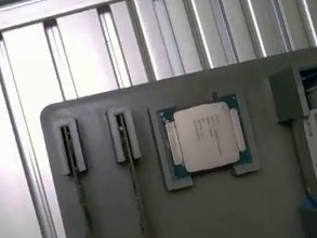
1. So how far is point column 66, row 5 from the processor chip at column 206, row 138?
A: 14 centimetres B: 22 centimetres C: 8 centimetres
A
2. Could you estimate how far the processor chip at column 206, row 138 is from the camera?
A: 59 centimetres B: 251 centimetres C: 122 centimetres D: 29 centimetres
D
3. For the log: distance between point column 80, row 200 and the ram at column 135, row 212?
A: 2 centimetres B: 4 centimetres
B
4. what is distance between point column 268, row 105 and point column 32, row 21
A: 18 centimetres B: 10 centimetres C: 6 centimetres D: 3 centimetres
A
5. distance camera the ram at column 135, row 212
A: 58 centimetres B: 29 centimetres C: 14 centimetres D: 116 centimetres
B
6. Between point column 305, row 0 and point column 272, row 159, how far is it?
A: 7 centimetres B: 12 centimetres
B
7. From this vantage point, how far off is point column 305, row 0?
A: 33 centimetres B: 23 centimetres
A
